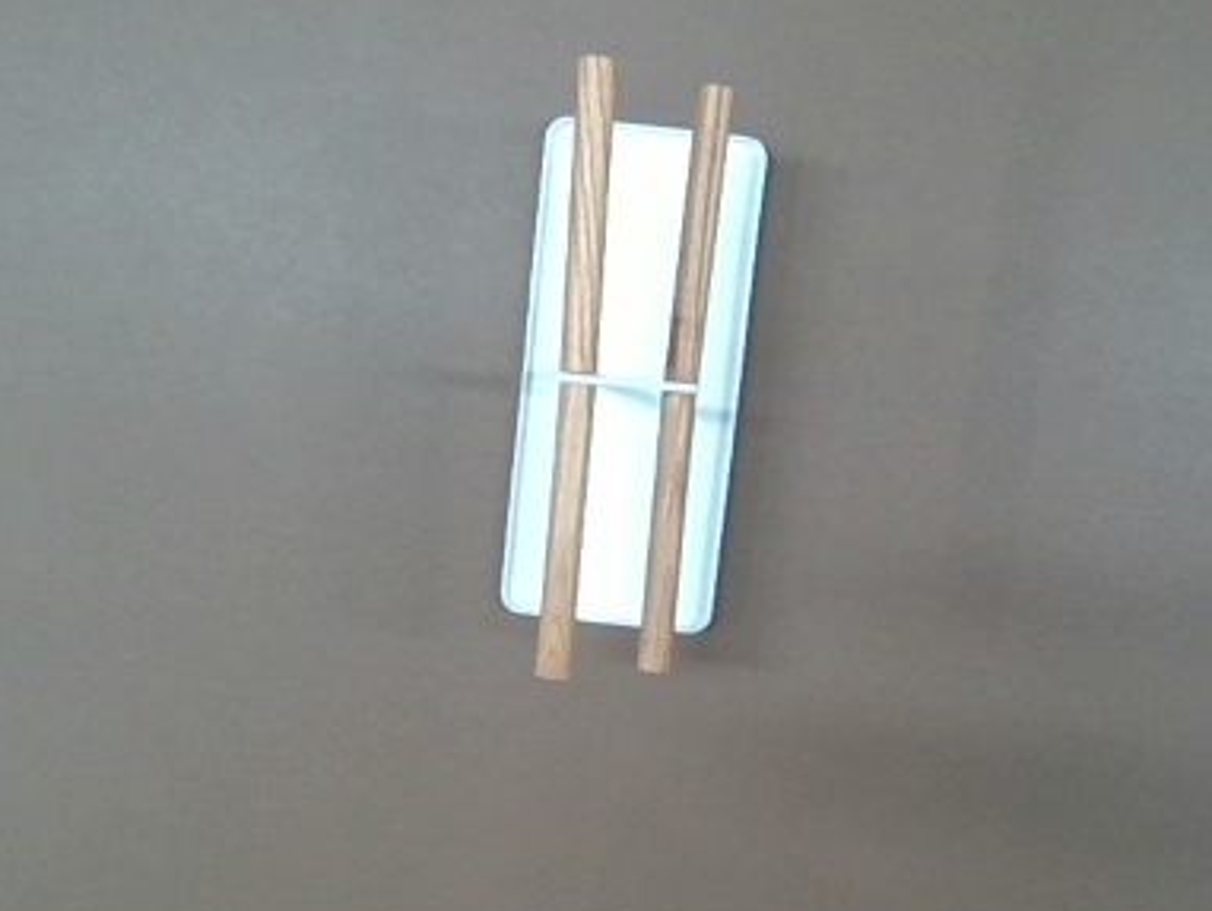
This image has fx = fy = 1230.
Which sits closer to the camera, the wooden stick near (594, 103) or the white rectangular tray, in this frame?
Weighing the wooden stick near (594, 103) against the white rectangular tray for camera distance, the nearer is the wooden stick.
